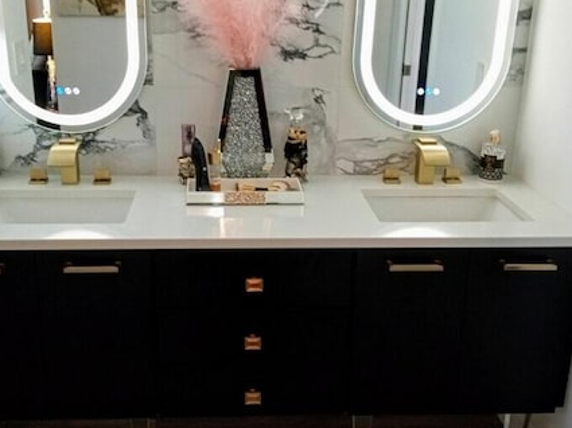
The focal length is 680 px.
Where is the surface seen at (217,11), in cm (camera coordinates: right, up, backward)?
(-21, 61, -203)

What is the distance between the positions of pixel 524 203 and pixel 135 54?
1.29 meters

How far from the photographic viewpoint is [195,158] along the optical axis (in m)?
2.06

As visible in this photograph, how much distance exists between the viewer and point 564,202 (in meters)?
2.05

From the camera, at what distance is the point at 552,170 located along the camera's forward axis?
2.11 metres

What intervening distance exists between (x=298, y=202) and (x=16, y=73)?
100cm

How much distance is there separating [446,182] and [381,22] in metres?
0.57

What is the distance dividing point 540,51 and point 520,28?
0.36ft

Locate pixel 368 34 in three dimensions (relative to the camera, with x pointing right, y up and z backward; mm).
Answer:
(263, 578, -2199)

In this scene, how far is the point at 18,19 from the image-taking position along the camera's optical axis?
6.87 ft

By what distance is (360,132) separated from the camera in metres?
2.32

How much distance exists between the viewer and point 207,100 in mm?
2224

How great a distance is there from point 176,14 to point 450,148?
3.34 ft

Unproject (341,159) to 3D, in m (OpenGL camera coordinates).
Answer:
(0.19, 0.19, -2.35)

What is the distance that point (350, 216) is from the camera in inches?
78.1

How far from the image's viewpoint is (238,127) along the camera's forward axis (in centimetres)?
214

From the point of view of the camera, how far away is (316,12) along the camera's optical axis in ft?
7.11

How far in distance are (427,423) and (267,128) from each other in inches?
46.9
